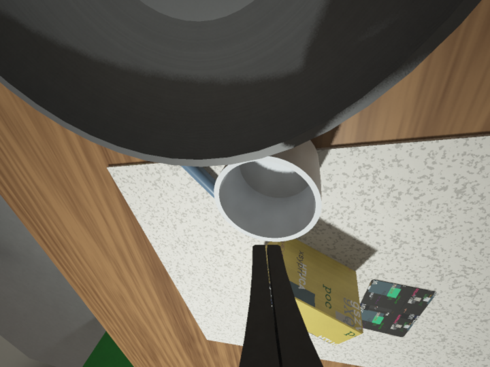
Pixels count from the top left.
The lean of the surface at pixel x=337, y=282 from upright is 0 deg.
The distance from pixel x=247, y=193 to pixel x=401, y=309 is 198 mm.
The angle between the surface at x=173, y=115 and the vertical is 45 deg.
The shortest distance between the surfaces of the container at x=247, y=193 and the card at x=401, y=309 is 118 mm.
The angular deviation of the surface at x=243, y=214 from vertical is 2 deg.
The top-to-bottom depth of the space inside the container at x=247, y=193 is 41 mm.
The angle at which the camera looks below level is 52 deg.
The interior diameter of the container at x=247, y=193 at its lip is 58 mm.
